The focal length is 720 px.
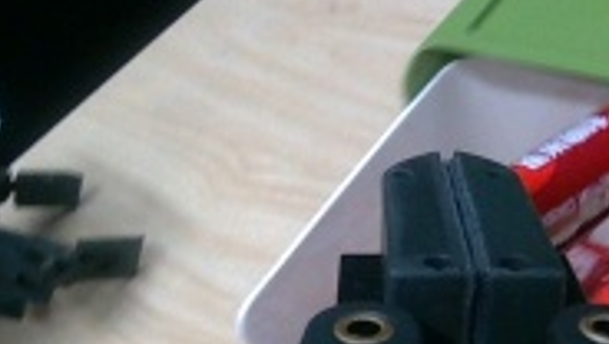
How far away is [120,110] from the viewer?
0.559 m

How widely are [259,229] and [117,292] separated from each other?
9.0 centimetres

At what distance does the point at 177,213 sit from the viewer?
0.451 meters

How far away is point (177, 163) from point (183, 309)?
0.405ft

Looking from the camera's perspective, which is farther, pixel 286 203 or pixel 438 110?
pixel 286 203

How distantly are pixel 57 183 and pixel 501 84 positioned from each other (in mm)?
328

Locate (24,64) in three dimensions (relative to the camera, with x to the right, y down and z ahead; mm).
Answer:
(-357, -138, 964)

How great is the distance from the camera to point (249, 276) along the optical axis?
392mm

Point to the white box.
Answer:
(326, 243)

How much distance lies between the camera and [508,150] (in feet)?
0.932

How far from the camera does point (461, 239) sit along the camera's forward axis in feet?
0.286

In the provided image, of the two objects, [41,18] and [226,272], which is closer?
[226,272]

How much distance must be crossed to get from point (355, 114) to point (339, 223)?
0.214m

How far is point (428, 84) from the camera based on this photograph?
0.265 m

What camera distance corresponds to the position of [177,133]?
0.511 metres

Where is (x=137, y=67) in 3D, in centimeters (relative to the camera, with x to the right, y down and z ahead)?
(-13.3, -8.4, 59.5)

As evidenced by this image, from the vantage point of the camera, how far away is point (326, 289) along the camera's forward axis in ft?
0.812

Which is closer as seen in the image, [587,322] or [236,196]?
[587,322]
